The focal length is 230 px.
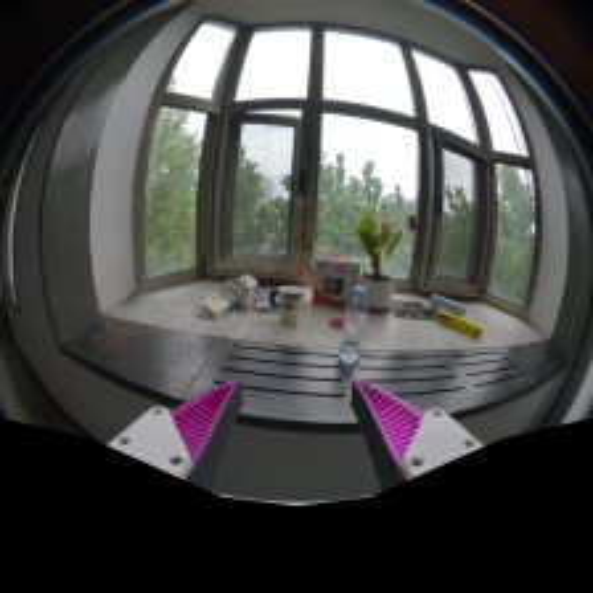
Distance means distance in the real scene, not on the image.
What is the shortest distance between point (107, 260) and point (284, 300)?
0.85 m

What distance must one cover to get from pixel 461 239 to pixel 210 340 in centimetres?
156.9

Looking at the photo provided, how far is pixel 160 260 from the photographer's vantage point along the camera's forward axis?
1143 mm

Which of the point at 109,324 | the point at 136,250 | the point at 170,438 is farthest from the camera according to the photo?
the point at 136,250

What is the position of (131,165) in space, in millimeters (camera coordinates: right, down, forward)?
(-816, -641, 763)

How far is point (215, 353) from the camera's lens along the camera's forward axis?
63.6 cm

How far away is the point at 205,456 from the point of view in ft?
0.24

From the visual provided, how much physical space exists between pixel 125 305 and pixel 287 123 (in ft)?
4.42

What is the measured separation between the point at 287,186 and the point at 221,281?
0.69 meters

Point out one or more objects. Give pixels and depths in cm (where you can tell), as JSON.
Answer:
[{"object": "mug", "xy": [292, 305], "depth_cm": 82.4}, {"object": "box", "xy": [337, 279], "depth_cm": 104.6}, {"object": "pale window ledge", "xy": [165, 308]}, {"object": "bay window", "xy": [319, 160]}, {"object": "blue cap", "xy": [348, 348], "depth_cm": 62.2}]

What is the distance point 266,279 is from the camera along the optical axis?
1354 mm

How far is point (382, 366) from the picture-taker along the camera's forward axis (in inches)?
24.30

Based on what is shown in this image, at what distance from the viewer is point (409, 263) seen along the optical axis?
1.35 metres

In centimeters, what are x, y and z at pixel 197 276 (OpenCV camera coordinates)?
(-63.0, -12.1, 137.0)

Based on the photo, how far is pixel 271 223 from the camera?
4.299 feet

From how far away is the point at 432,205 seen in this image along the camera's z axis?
3.720 feet

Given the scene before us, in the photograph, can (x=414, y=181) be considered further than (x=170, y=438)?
Yes

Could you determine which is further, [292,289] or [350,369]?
[292,289]
